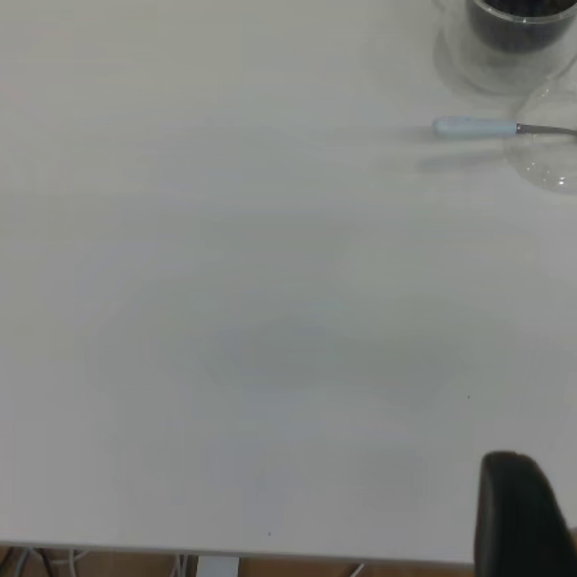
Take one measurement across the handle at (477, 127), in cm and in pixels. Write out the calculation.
Real size ≈ 5.9 cm
Opposite edges: (433, 127), (517, 127)
Size in the image = 517 - 433 = 84 px
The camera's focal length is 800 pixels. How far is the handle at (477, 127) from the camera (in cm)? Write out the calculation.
Distance from the camera = focal length * real size / size in the image = 800 * 5.9 / 84 = 56.2 cm
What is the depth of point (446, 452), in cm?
47.6
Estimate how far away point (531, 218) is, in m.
0.543
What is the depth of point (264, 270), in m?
0.530
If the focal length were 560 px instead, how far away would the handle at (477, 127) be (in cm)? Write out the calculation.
Distance from the camera = focal length * real size / size in the image = 560 * 5.9 / 84 = 39.3 cm
